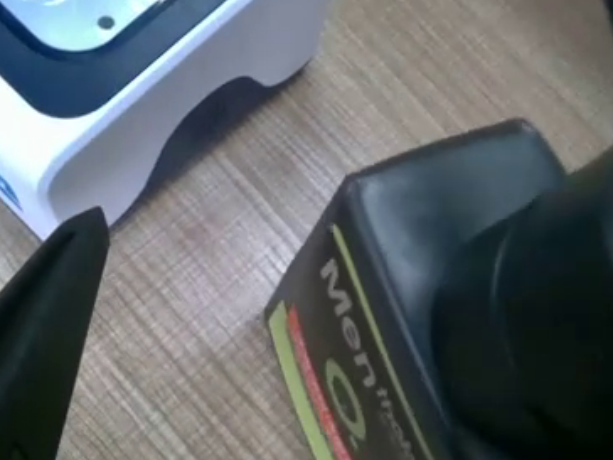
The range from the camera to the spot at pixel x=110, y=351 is 15.5 cm.
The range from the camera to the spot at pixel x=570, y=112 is 21.7 cm.
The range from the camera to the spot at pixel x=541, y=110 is 21.4 cm.
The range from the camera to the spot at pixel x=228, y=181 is 17.9 cm.
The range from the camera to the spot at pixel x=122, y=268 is 16.3 cm.
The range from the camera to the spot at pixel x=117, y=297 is 16.0 cm.
